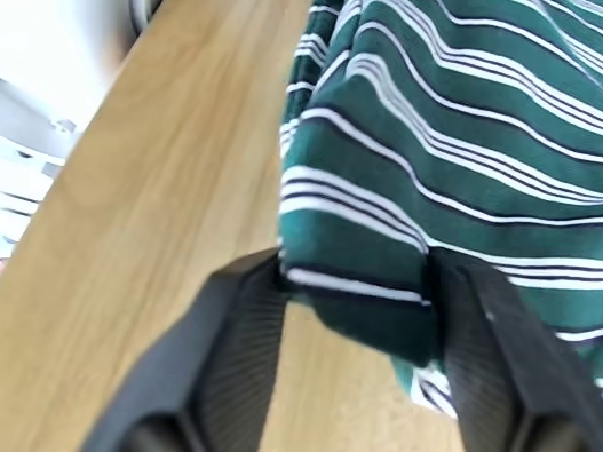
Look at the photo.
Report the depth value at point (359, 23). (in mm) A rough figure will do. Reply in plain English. About 116mm from the camera.
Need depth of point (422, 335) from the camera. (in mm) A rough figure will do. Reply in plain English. Point (422, 335) sits about 78mm away.
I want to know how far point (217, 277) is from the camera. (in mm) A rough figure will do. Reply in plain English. 73mm from the camera.
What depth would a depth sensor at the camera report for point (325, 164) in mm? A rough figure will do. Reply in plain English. The depth is 87mm.
